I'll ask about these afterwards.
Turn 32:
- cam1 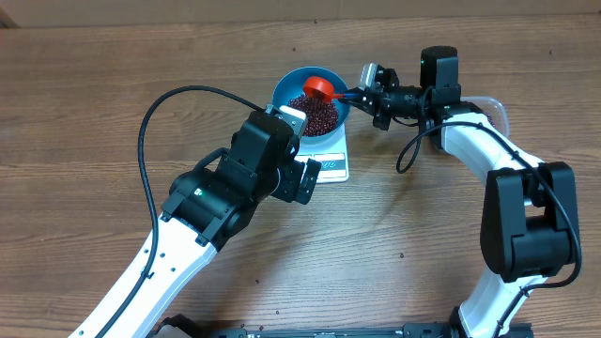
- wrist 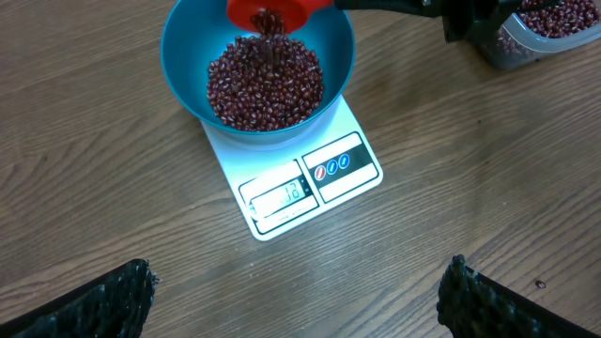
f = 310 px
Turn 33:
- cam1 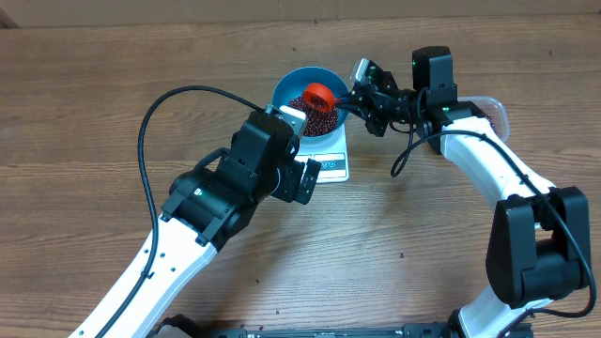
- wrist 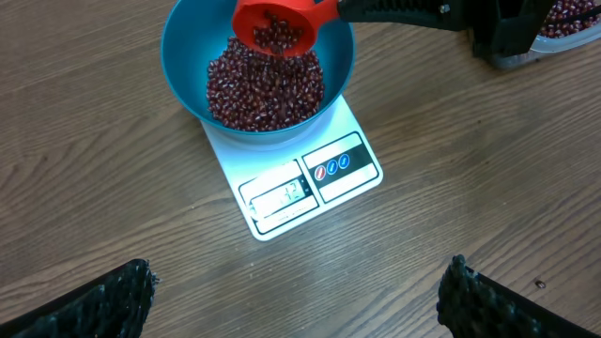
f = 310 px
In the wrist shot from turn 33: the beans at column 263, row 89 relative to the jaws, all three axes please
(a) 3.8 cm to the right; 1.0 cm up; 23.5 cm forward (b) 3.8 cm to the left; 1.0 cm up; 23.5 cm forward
(b) 3.8 cm to the left; 1.0 cm up; 23.5 cm forward
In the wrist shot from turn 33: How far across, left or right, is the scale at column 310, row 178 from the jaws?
0.9 cm to the right
